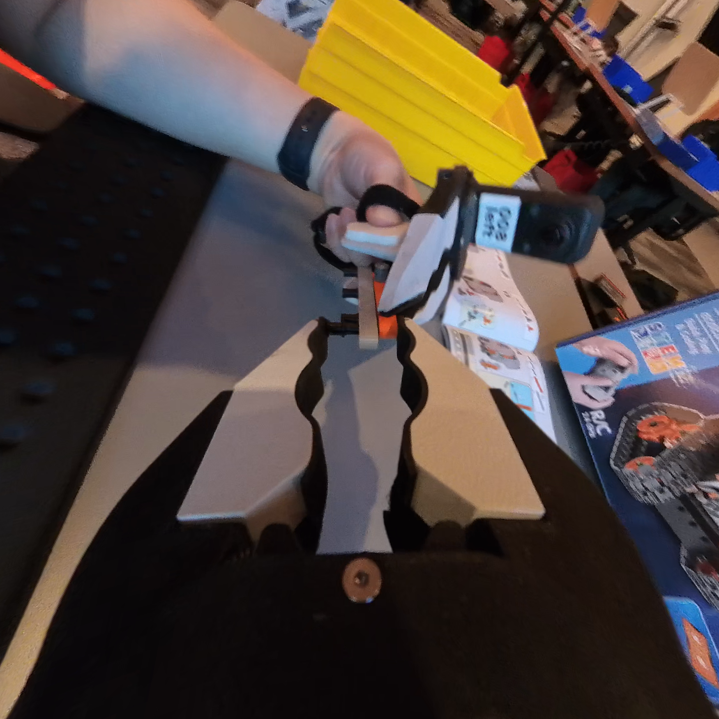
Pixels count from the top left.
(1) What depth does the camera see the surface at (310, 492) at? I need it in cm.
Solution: I'd say 7.5 centimeters.
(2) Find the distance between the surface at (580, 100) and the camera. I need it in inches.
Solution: Somewhere near 102.6 inches.
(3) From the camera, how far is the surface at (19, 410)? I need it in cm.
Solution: The depth is 15.3 centimeters.
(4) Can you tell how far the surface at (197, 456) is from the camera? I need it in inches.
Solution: Estimated at 3.0 inches.
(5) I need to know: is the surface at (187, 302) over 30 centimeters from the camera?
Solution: No.
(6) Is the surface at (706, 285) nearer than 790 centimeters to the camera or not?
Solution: Yes.
